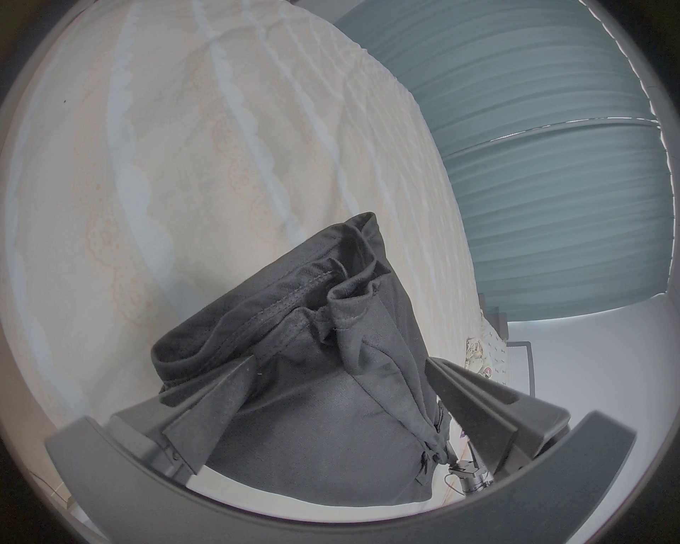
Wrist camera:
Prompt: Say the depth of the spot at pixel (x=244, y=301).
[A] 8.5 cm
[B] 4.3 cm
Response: [A] 8.5 cm

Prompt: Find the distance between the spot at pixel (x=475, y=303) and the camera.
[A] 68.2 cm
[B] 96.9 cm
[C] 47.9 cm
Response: [B] 96.9 cm

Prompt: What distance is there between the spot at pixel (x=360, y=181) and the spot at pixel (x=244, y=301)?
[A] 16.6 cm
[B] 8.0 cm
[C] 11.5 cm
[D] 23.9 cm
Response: [A] 16.6 cm

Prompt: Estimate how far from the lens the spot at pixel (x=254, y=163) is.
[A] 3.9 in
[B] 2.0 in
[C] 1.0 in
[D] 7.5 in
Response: [A] 3.9 in

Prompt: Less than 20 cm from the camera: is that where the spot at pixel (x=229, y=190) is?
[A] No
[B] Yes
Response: [B] Yes

